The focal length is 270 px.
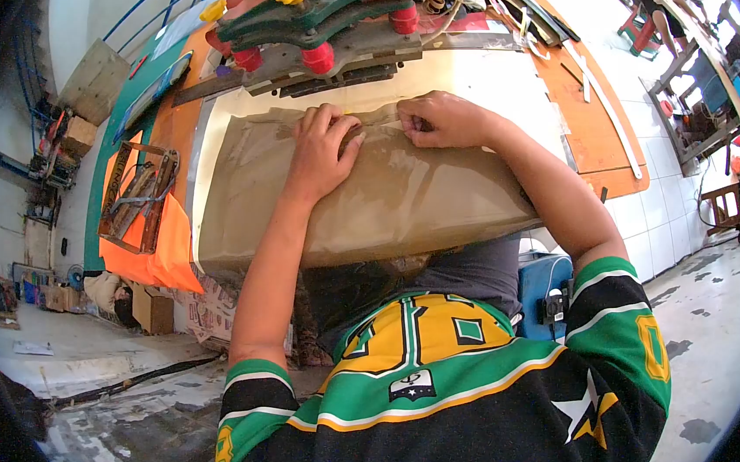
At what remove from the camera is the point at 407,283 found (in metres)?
0.490

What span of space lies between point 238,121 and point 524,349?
60.3 centimetres

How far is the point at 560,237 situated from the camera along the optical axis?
313mm

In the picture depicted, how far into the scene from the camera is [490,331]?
358 mm

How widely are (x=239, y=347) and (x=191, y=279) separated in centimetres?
23.9

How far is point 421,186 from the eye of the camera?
387 millimetres

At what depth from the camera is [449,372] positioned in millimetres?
254

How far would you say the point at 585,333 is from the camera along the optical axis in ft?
0.677

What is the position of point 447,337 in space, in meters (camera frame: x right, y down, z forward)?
(0.104, 0.147, 0.336)

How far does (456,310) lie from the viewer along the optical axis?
391mm

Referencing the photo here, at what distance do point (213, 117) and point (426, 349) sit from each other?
0.600 metres

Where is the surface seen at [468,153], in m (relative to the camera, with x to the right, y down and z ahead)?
(0.152, -0.119, 0.381)

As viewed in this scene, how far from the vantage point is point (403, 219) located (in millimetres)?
387

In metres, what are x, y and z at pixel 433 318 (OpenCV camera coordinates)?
(0.092, 0.130, 0.374)

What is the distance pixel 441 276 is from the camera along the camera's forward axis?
1.617 feet

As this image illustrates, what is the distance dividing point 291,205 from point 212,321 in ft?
3.212

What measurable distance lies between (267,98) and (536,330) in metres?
0.864

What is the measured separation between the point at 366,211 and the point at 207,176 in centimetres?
32.7
